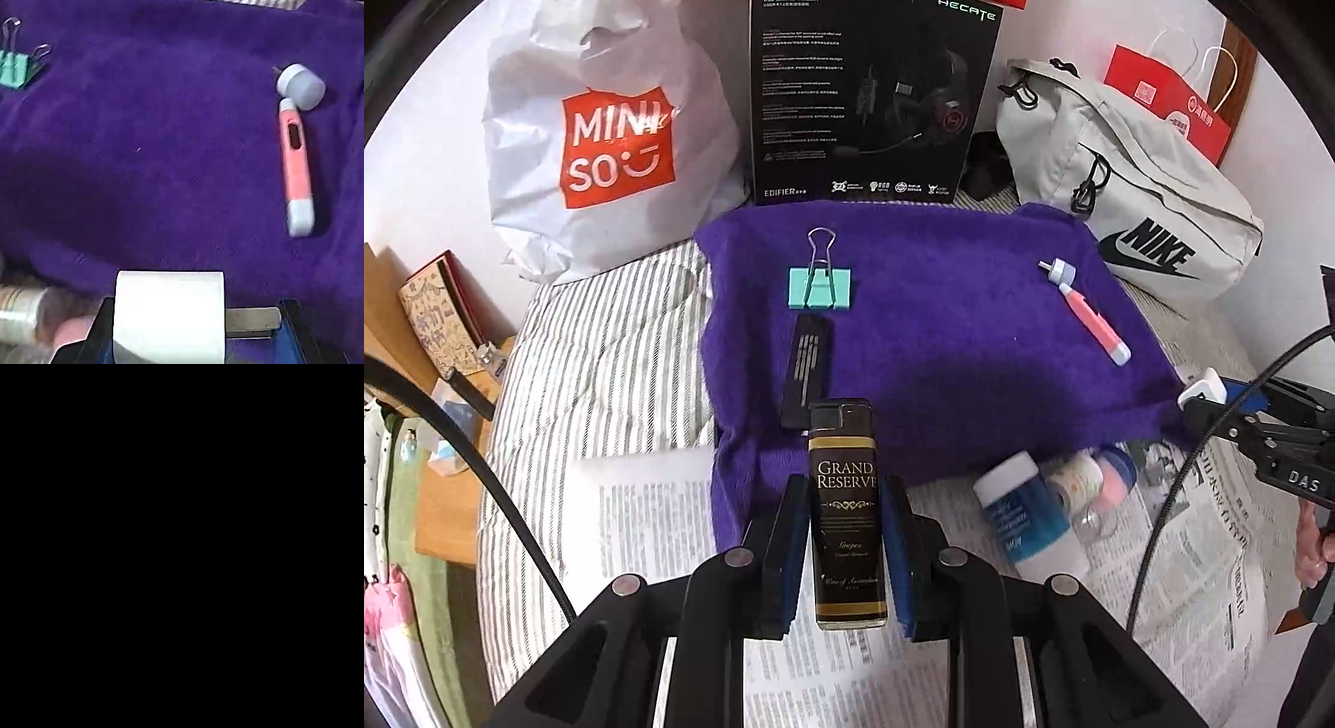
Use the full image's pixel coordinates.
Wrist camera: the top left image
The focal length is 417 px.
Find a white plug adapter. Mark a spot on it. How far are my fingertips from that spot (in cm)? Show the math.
Where the fingertips would meet: at (204, 318), depth ≈ 12.9 cm
White plug adapter: at (170, 331), depth ≈ 10.0 cm
Ahead = object depth - fingertip depth = 10.0 - 12.9 = -2.9 cm
Right of the fingertips ≈ -0.9 cm
Down from the fingertips ≈ -0.5 cm
Total distance = √(ahead² + right² + down²) = √((-2.9)² + (-0.9)² + (-0.5)²) = 3.1 cm
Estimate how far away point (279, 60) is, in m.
0.27
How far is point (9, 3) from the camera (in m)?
0.32
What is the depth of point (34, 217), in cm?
23.0
